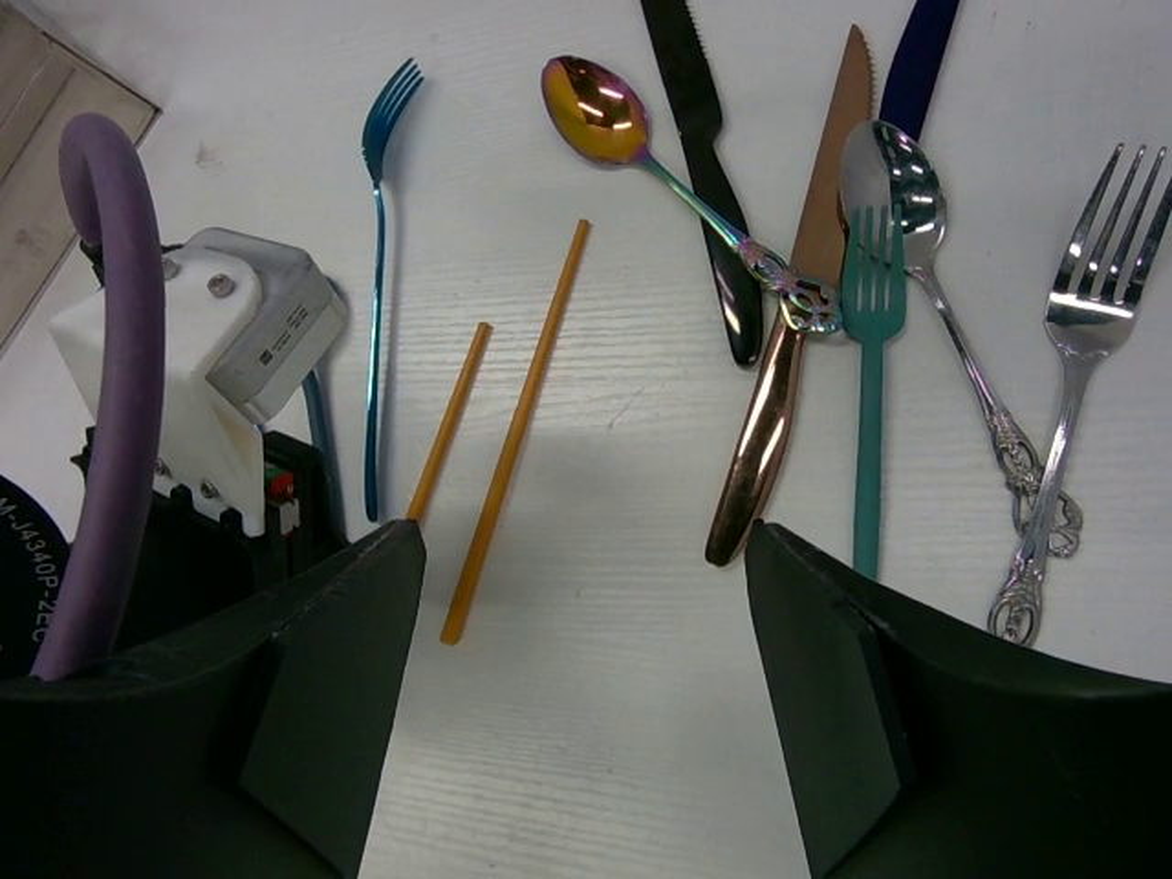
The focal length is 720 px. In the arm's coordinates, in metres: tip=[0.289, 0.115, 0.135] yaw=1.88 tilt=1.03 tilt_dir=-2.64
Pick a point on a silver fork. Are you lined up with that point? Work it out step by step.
Silver fork: pixel (1088, 325)
Spot straight below the gripper: (691, 539)
Error right in the image ~ 0.137 m
Error up in the image ~ 0.071 m
Image right, in the arm's axes = (cos(yaw), sin(yaw)) = (cos(1.88), sin(1.88)) = (-0.304, 0.953)
Image up, in the arm's axes = (-sin(yaw), cos(yaw)) = (-0.953, -0.304)
Move = error right * image right + error up * image up = 0.137 * (-0.304, 0.953) + 0.071 * (-0.953, -0.304) = (-0.109, 0.109) m
Goal = tip + move = (0.289, 0.115) + (-0.109, 0.109) = (0.180, 0.224) m
Length of the move = sqrt((-0.109)**2 + 0.109**2) = 0.154 m
Lined up (within 0.02 m)? 0.154 >= 0.02, so no
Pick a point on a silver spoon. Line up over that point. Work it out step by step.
Silver spoon: pixel (889, 173)
Spot straight below the gripper: (691, 539)
Error right in the image ~ 0.076 m
Error up in the image ~ 0.127 m
Image right, in the arm's axes = (cos(yaw), sin(yaw)) = (cos(1.88), sin(1.88)) = (-0.304, 0.953)
Image up, in the arm's axes = (-sin(yaw), cos(yaw)) = (-0.953, -0.304)
Move = error right * image right + error up * image up = 0.076 * (-0.304, 0.953) + 0.127 * (-0.953, -0.304) = (-0.144, 0.034) m
Goal = tip + move = (0.289, 0.115) + (-0.144, 0.034) = (0.145, 0.149) m
Length of the move = sqrt((-0.144)**2 + 0.034**2) = 0.148 m
Lined up before moving (within 0.02 m)? 0.148 >= 0.02, so no
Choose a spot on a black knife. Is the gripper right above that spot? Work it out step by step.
Black knife: pixel (678, 46)
Spot straight below the gripper: (691, 539)
Error right in the image ~ 0.001 m
Error up in the image ~ 0.203 m
Image right, in the arm's axes = (cos(yaw), sin(yaw)) = (cos(1.88), sin(1.88)) = (-0.304, 0.953)
Image up, in the arm's axes = (-sin(yaw), cos(yaw)) = (-0.953, -0.304)
Move = error right * image right + error up * image up = 0.001 * (-0.304, 0.953) + 0.203 * (-0.953, -0.304) = (-0.194, -0.061) m
Goal = tip + move = (0.289, 0.115) + (-0.194, -0.061) = (0.095, 0.054) m
Length of the move = sqrt((-0.194)**2 + (-0.061)**2) = 0.203 m
Lined up (within 0.02 m)? 0.203 >= 0.02, so no
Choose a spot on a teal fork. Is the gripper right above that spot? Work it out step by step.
Teal fork: pixel (872, 273)
Spot straight below the gripper: (691, 539)
Error right in the image ~ 0.070 m
Error up in the image ~ 0.096 m
Image right, in the arm's axes = (cos(yaw), sin(yaw)) = (cos(1.88), sin(1.88)) = (-0.304, 0.953)
Image up, in the arm's axes = (-sin(yaw), cos(yaw)) = (-0.953, -0.304)
Move = error right * image right + error up * image up = 0.070 * (-0.304, 0.953) + 0.096 * (-0.953, -0.304) = (-0.113, 0.038) m
Goal = tip + move = (0.289, 0.115) + (-0.113, 0.038) = (0.176, 0.153) m
Length of the move = sqrt((-0.113)**2 + 0.038**2) = 0.119 m
Lined up (within 0.02 m)? 0.119 >= 0.02, so no
